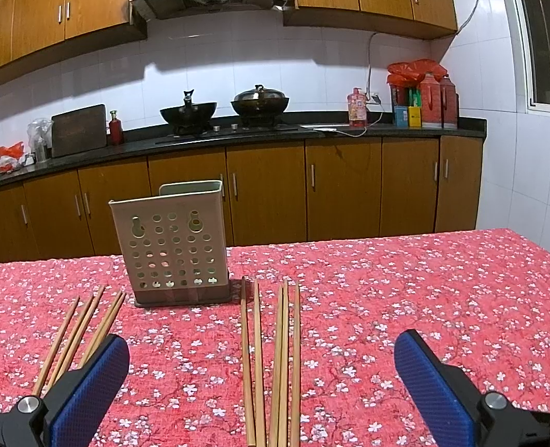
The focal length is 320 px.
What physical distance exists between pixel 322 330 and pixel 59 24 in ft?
6.77

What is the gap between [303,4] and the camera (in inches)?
58.59

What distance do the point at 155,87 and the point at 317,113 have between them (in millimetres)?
1085

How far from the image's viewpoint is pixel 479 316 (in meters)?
0.32

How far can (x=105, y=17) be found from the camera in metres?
1.33

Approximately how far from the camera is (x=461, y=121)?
1836 millimetres

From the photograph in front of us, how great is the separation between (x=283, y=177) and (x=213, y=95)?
32.17 inches

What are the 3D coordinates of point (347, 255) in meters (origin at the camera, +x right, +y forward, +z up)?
(0.119, 0.517, -0.052)

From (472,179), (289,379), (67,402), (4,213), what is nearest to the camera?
(67,402)

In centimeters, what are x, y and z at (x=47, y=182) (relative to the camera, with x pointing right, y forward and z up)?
(-119.2, 136.6, 23.9)

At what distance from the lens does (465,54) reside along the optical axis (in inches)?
64.59

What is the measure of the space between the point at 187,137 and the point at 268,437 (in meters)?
1.59

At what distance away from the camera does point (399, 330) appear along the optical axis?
32.1cm

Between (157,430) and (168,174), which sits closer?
(157,430)

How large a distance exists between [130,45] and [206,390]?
7.154ft

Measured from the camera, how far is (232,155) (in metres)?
1.50

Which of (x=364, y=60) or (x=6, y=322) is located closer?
(x=6, y=322)

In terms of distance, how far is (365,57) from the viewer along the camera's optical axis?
198.0 centimetres

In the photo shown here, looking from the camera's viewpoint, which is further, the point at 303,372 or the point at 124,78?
the point at 124,78

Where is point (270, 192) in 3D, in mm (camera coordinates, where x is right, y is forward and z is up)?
(-24, 1581, 151)

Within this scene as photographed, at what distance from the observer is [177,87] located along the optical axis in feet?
6.12

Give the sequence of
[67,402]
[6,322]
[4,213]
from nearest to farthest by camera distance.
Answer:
1. [67,402]
2. [6,322]
3. [4,213]

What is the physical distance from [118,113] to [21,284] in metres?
1.74
